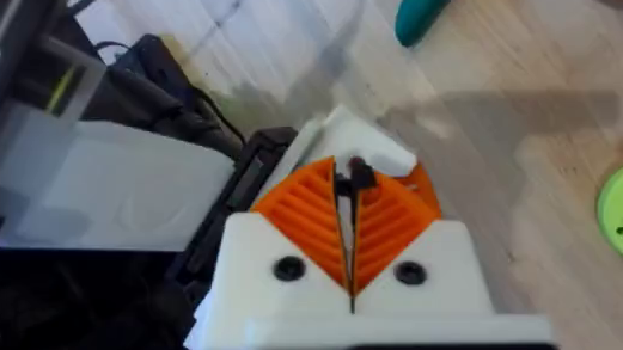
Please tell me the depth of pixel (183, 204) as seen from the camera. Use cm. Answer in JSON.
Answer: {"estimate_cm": 22.5}
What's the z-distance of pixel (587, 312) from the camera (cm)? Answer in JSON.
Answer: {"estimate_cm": 37.2}
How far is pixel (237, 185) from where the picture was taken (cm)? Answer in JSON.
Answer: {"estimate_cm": 23.4}
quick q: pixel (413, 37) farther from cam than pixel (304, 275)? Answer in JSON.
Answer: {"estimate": true}
